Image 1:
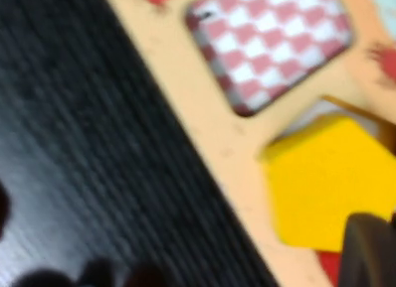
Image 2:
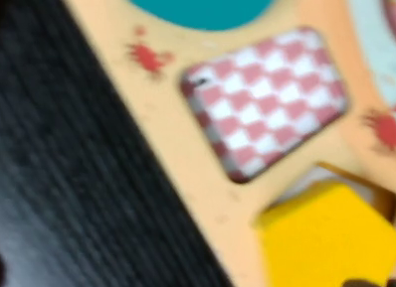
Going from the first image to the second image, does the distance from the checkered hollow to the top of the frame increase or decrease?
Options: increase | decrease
increase
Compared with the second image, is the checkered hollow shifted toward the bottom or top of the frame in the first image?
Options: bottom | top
top
